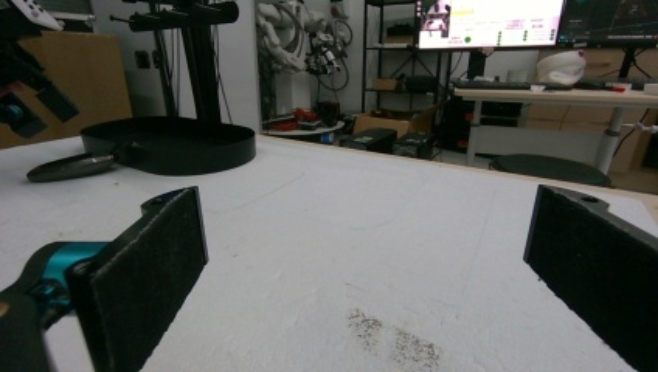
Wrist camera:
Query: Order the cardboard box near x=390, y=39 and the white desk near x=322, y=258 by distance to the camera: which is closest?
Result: In this photo, of the cardboard box near x=390, y=39 and the white desk near x=322, y=258, the one closer to the camera is the white desk.
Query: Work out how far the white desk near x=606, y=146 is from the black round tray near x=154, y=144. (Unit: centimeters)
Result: The straight-line distance between the white desk near x=606, y=146 and the black round tray near x=154, y=144 is 178.0 cm.
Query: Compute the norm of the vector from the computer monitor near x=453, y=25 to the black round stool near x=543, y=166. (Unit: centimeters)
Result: In the real scene, the computer monitor near x=453, y=25 and the black round stool near x=543, y=166 are separated by 84.1 cm, point to point.
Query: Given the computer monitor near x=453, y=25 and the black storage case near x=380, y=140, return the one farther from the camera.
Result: Of the computer monitor near x=453, y=25 and the black storage case near x=380, y=140, the camera is farther from the black storage case.
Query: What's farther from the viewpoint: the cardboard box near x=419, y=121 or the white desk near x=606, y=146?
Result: Checking the cardboard box near x=419, y=121 against the white desk near x=606, y=146, the farther from the camera turns out to be the cardboard box.
